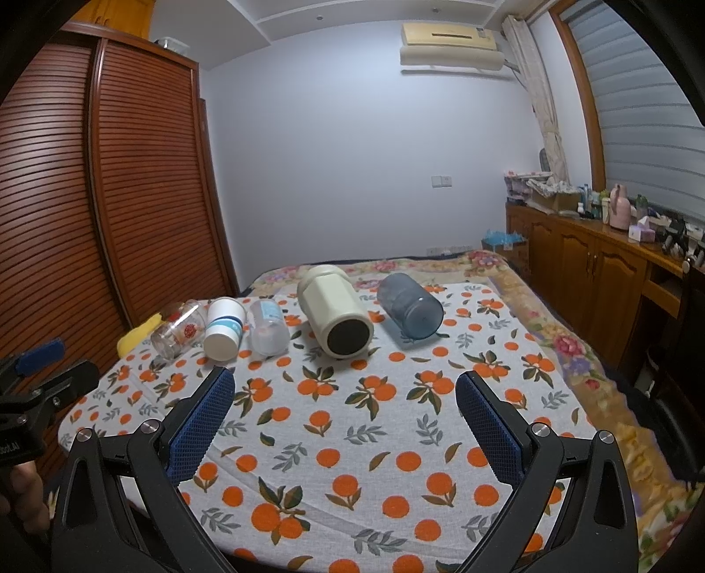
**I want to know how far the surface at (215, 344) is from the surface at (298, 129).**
Around 2201 mm

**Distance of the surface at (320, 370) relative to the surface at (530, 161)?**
Around 2608 mm

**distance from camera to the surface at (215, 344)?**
Around 346 mm

